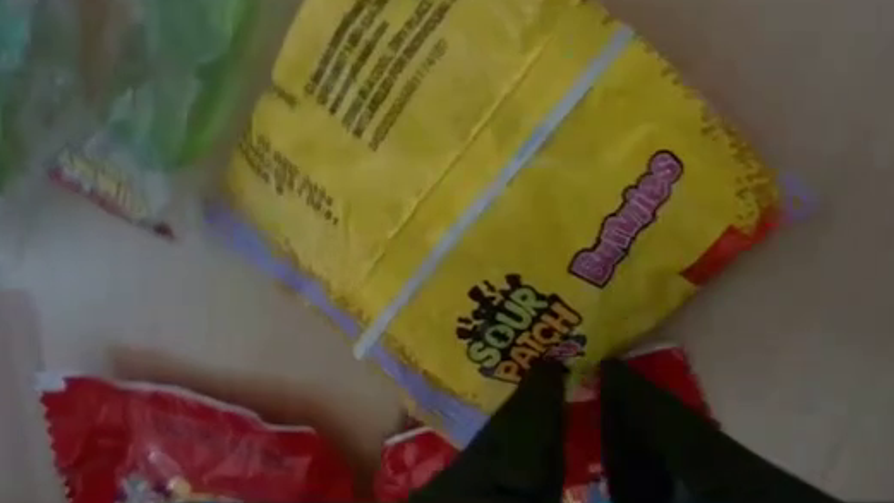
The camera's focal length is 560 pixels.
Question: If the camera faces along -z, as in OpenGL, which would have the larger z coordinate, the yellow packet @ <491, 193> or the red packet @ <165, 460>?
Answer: the yellow packet

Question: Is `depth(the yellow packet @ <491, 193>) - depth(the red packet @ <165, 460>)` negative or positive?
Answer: negative

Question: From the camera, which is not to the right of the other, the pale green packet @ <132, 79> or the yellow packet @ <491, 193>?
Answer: the pale green packet

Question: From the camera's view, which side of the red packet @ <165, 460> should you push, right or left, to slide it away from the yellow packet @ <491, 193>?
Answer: right

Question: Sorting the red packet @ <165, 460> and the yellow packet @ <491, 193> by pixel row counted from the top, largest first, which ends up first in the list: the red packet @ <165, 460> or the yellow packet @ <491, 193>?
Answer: the red packet

